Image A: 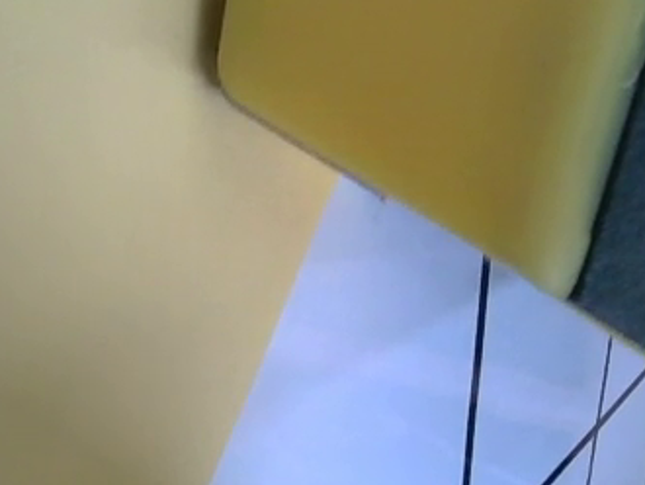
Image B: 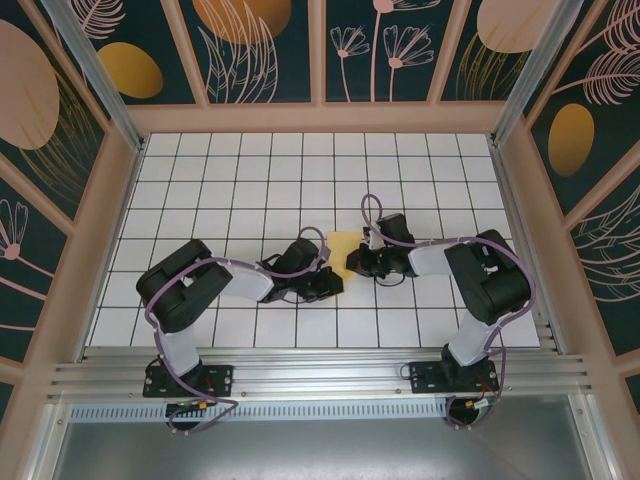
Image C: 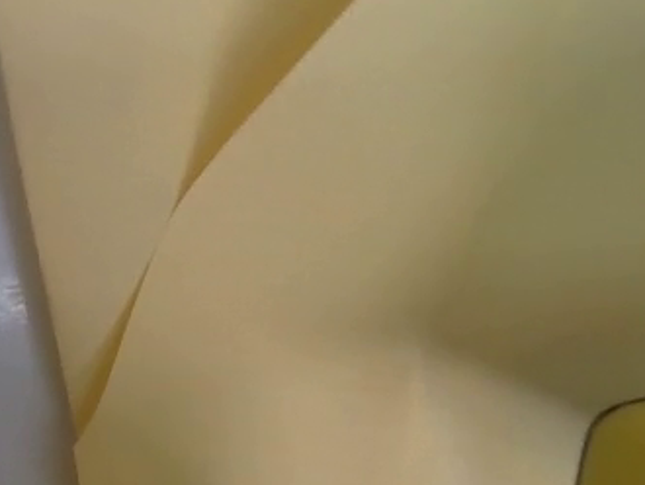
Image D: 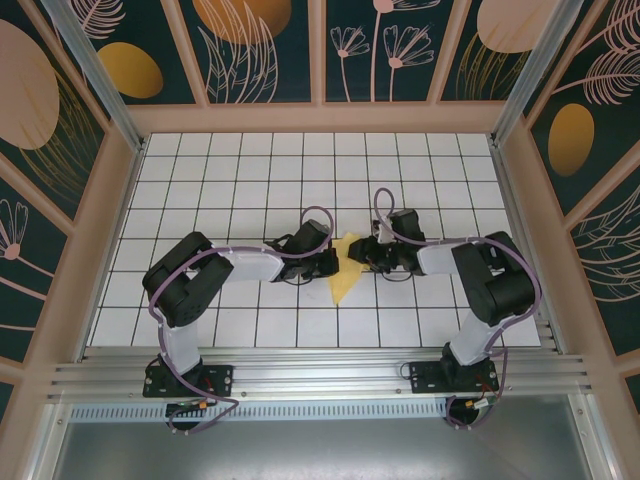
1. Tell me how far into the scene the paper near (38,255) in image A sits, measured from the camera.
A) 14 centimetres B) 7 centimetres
B
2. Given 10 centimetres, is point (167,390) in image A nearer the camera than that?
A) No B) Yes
B
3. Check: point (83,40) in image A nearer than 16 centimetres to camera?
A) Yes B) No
A
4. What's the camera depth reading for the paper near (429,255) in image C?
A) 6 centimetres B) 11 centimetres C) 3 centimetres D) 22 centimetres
B
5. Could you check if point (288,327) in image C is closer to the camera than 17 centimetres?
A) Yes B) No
A
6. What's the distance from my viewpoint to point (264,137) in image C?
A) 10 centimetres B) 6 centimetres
A
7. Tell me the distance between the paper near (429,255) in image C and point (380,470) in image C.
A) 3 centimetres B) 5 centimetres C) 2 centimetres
A
